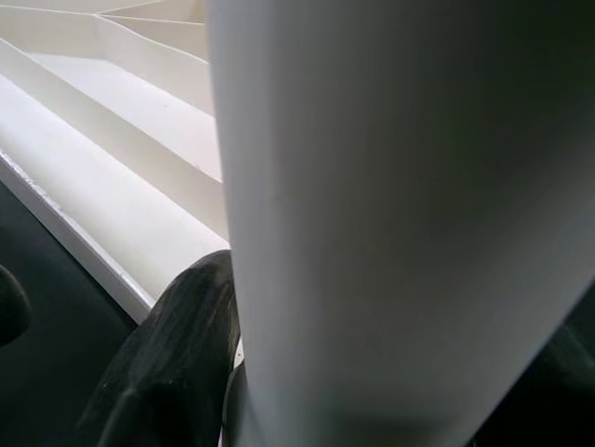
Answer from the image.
depth difference (the surface at (139, 225) farther than the leg at (380, 205))	0.111 m
the surface at (87, 189) vs the surface at (437, 6) nearer	The surface at (437, 6)
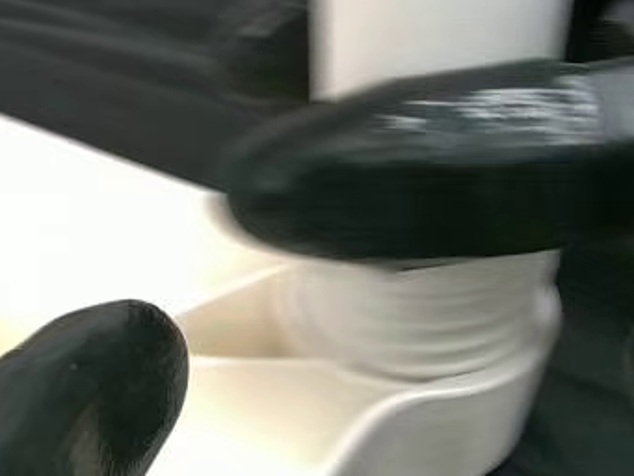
depth difference (the surface at (482, 372) farther than the surface at (387, 116))	0.064 m
the corner socket at (428, 339) vs the surface at (328, 207) nearer	The surface at (328, 207)
